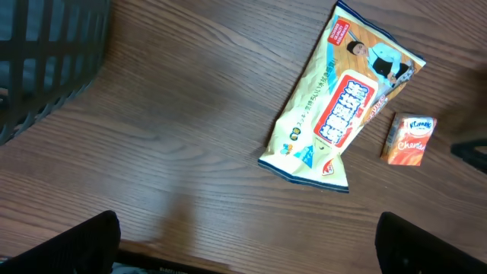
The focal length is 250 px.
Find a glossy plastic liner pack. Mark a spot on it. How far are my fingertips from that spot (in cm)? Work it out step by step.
Where the fingertips would meet: pixel (242, 225), depth ≈ 9.5 cm
Glossy plastic liner pack: pixel (361, 68), depth ≈ 30.2 cm
Ahead = object depth - fingertip depth = 30.2 - 9.5 = 20.7 cm
Right of the fingertips ≈ 14.4 cm
Down from the fingertips ≈ -11.8 cm
Distance = sqrt(ahead^2 + right^2 + down^2) = sqrt(20.7^2 + 14.4^2 + (-11.8)^2) = 27.8 cm
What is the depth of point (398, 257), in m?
0.076
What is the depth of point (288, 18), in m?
0.306
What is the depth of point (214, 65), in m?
0.312
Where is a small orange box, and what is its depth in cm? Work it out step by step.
Location: (413, 126)
Edge pixels: (399, 164), (417, 115)
Size in the image = sqrt((417 - 399)^2 + (164 - 115)^2) = 52 px
Physical size ≈ 7.8 cm
Distance from the camera = focal length * physical size / size in the image = 250 * 7.8 / 52 = 37.5 cm
